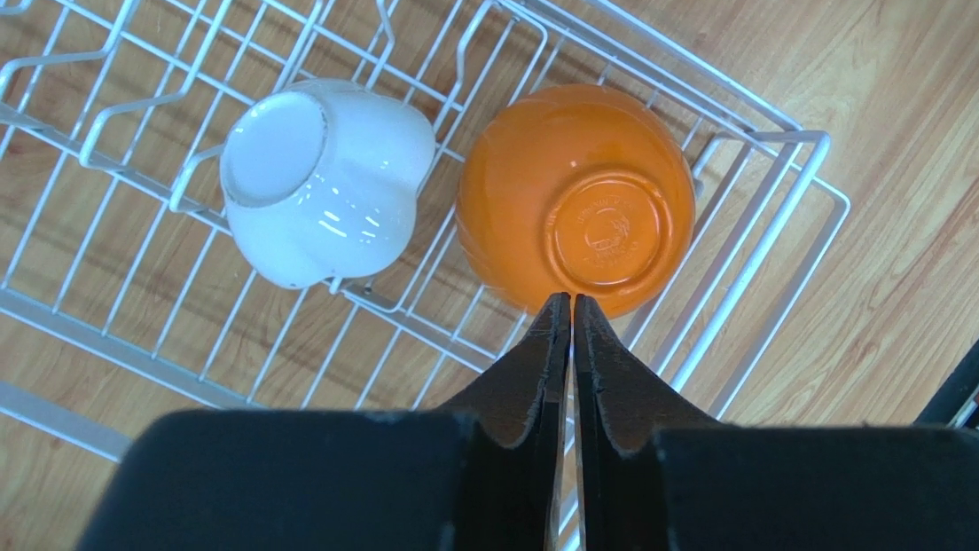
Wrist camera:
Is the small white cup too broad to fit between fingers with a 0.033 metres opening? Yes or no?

Yes.

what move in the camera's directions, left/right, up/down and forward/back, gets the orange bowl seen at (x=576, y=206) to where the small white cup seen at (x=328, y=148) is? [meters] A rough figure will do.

0.10 metres to the left, 0.02 metres up, 0.01 metres back.

